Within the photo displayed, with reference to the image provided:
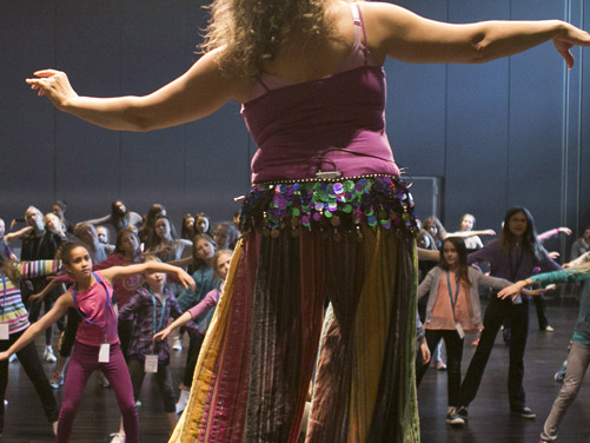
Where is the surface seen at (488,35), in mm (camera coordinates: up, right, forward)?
(390, 400, 2023)

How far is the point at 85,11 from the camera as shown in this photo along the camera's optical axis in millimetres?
16933

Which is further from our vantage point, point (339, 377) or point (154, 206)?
point (154, 206)

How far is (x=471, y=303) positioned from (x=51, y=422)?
331cm

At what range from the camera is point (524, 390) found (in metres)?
8.40

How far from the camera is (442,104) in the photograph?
59.0ft

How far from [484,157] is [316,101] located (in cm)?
1642

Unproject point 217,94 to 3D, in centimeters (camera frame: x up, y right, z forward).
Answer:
(28, -17, 205)

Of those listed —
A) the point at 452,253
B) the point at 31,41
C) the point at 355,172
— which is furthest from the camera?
the point at 31,41

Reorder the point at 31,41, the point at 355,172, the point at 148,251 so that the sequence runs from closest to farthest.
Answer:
the point at 355,172 → the point at 148,251 → the point at 31,41

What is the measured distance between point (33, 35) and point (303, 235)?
15980 mm

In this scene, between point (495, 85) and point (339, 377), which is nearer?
point (339, 377)

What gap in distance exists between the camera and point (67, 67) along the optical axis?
16.9m

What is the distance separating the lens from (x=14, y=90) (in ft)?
54.5

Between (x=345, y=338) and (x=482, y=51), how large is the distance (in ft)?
2.21

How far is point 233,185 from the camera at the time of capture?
17316 millimetres

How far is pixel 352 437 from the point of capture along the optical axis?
2.03 metres

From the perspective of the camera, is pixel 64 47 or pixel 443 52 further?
pixel 64 47

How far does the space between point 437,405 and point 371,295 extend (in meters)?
6.00

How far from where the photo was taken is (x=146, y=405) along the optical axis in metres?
7.47

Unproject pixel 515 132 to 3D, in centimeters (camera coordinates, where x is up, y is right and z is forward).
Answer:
(167, 409, 1812)

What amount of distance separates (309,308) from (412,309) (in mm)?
218

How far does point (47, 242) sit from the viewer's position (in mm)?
9247
